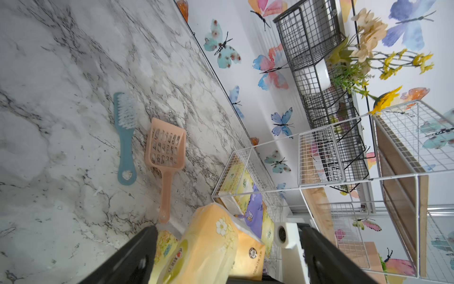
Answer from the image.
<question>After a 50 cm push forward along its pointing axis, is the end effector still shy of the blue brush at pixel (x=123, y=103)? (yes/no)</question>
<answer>no</answer>
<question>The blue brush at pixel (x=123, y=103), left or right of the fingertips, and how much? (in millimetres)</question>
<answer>Should be 196 mm left.</answer>
